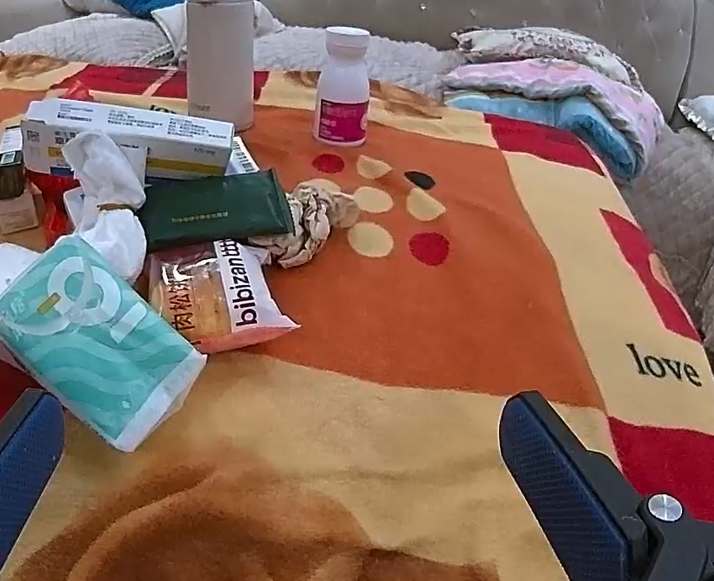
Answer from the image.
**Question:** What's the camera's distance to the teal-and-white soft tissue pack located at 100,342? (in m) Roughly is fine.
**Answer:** Along the camera's viewing axis, the teal-and-white soft tissue pack located at 100,342 is 0.18 m out.

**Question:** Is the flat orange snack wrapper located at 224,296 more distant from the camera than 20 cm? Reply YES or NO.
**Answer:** YES

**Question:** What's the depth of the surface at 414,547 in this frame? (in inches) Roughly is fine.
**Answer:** Along the camera's viewing axis, the surface at 414,547 is 7 in out.

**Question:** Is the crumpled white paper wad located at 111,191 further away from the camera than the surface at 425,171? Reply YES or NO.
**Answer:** NO

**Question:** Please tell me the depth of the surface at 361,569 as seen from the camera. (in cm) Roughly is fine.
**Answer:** The estimated depth of the surface at 361,569 from the camera is 17 cm.

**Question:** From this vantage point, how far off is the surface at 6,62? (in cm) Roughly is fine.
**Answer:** Looking through the camera, the surface at 6,62 is about 62 cm away.

